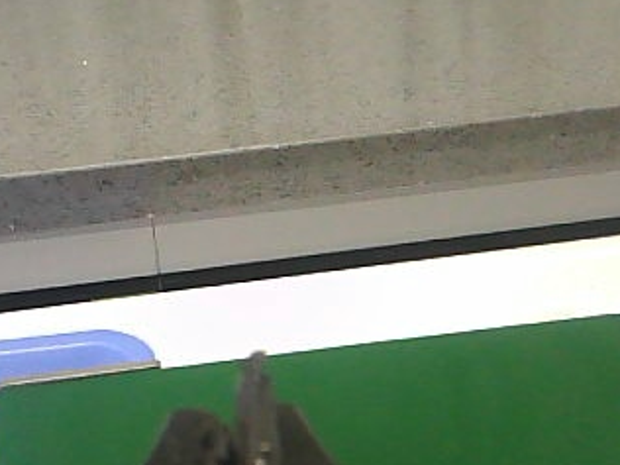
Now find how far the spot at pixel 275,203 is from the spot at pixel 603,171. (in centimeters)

20.7 centimeters

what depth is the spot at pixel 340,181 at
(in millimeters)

599 millimeters

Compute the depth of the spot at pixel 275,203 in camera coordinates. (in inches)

23.7 inches

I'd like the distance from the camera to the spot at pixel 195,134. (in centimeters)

60.5 centimeters

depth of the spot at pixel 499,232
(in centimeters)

64.3 centimeters

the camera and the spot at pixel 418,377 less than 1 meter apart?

yes

